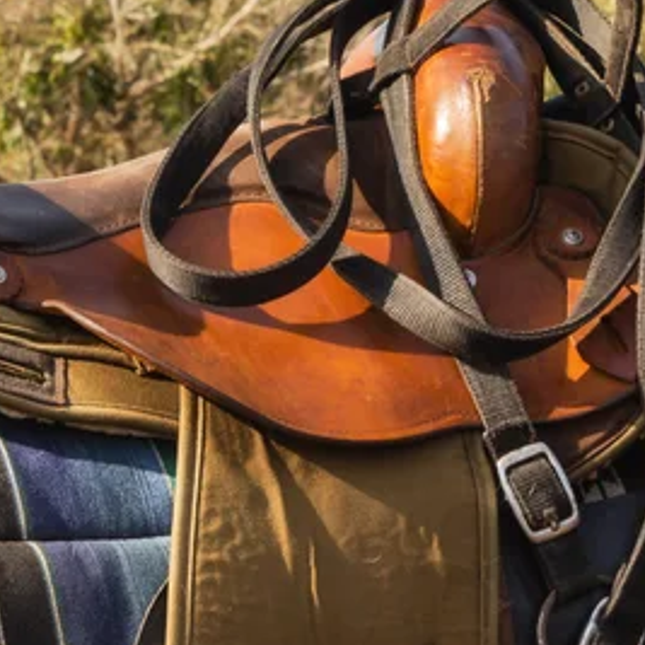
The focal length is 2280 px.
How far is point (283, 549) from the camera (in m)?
1.206
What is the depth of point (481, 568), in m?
1.215
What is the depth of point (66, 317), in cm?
126.4
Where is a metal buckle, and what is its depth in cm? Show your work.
Position in the image: (513, 494)
Endpoints: (515, 450), (561, 535)
Size in the image = sqrt((561 - 515)^2 + (535 - 450)^2) = 97 px
Actual size: about 5.2 cm
Depth = focal length * actual size / size in the image = 2280 * 5.2 / 97 = 122.2 cm
